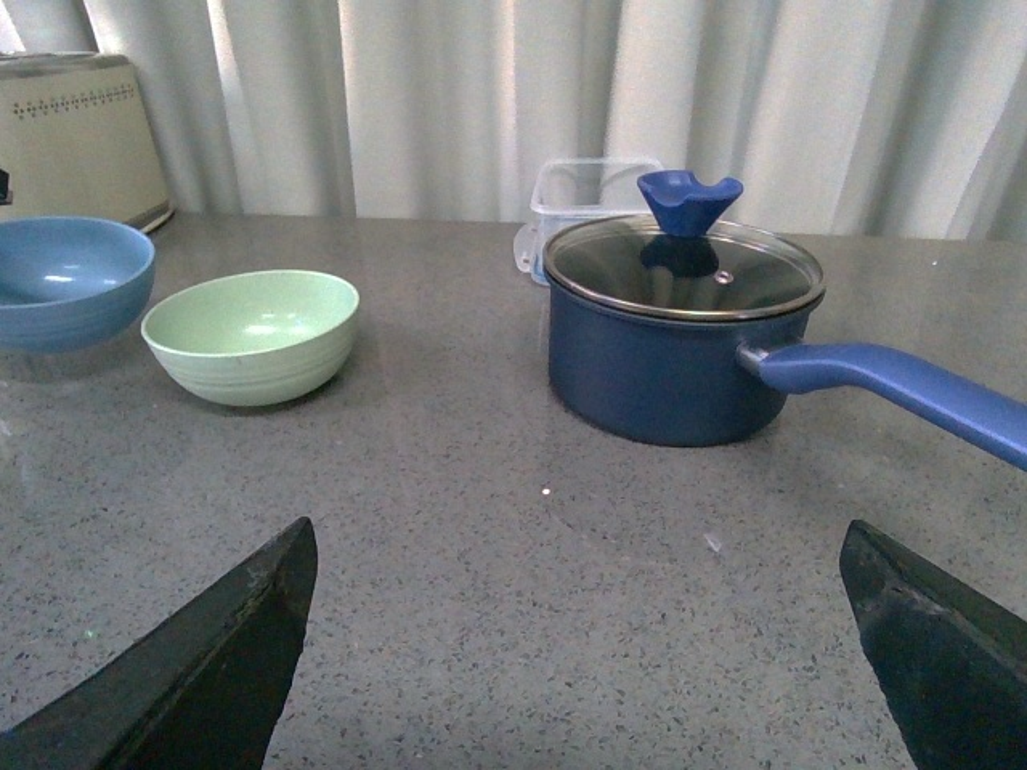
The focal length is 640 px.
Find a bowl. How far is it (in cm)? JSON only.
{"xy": [247, 337], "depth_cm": 46.0}
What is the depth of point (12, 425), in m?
0.396
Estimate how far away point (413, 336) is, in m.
0.503
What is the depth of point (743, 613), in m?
0.274
